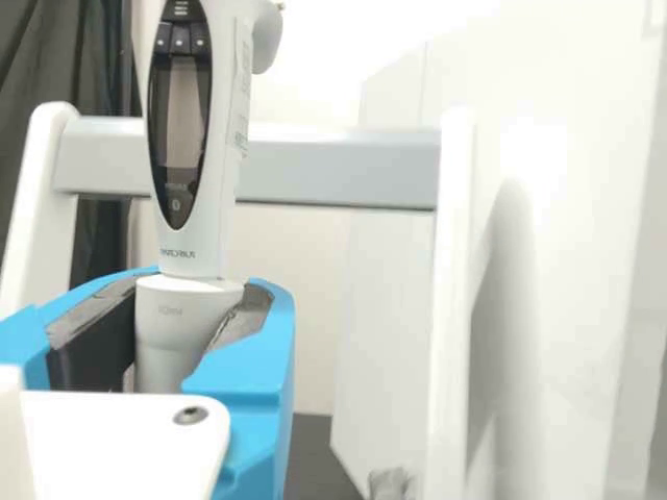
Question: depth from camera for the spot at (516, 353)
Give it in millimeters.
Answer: 285 millimeters

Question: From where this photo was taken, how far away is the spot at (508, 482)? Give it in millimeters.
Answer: 288 millimeters

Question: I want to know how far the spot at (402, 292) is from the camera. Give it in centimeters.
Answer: 40.2 centimeters

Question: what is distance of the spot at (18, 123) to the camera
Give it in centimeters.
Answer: 100.8 centimeters

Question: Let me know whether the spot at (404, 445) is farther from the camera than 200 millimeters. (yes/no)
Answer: Yes

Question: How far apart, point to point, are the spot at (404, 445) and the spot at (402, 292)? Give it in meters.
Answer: 0.128 meters

